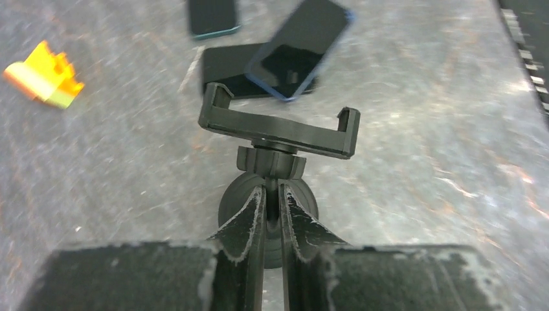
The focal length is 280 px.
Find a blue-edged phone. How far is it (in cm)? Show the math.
Position in the image: (210, 25)
Edge pixels: (189, 20), (237, 16)
Apparent span = sqrt((237 - 189)^2 + (20 - 16)^2) = 48 px
Actual span: about 6.5 cm
Depth = focal length * actual span / apparent span = 280 * 6.5 / 48 = 37.9 cm
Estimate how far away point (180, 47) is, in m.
0.378
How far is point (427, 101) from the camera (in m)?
0.331
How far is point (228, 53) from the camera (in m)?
0.359
